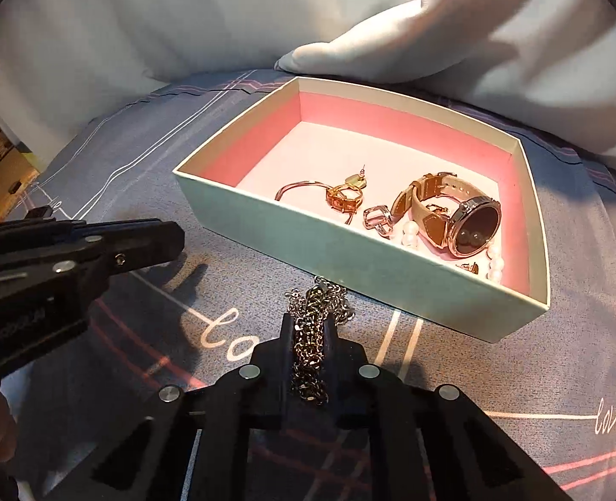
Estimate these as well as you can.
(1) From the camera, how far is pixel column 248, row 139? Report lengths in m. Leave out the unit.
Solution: 0.176
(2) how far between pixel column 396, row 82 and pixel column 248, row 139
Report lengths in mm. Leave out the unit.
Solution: 223
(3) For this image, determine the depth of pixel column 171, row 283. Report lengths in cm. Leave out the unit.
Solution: 13.8
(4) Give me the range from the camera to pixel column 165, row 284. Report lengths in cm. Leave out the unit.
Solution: 13.8
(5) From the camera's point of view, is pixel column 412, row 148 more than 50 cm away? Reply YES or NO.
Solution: NO
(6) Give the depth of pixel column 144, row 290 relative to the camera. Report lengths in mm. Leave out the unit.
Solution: 136
